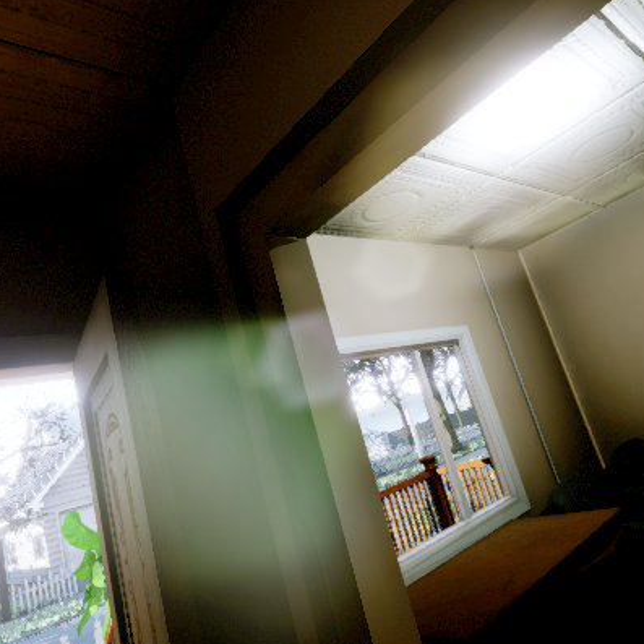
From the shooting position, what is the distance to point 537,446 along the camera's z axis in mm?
4022

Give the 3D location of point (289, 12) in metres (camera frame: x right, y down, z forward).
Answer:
(-0.08, -0.78, 1.29)

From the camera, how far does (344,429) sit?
140 centimetres

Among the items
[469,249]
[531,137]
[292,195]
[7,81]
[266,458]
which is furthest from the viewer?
[469,249]

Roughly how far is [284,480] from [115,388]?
512 mm

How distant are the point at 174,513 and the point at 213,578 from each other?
2.16 feet

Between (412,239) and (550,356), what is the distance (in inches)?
74.5

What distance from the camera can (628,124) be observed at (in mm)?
2938

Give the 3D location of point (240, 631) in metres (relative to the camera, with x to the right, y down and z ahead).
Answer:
(-0.25, 0.97, 1.69)

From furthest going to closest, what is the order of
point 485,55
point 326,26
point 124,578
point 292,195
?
point 124,578 > point 292,195 > point 326,26 > point 485,55

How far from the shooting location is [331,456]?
1.34 meters

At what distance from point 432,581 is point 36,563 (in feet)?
83.6

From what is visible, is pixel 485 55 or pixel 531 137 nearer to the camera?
pixel 485 55

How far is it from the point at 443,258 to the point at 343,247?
1108 millimetres

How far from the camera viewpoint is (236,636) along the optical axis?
1714 mm

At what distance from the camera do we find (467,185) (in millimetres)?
3201

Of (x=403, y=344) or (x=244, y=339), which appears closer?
(x=244, y=339)

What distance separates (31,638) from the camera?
588 inches

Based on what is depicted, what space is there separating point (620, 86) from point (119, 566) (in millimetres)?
3072

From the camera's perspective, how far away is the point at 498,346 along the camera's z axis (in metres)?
4.19

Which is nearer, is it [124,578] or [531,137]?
[124,578]

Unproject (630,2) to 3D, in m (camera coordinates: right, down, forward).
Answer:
(1.21, -1.26, 1.92)

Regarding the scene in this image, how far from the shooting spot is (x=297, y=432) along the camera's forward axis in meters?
1.40
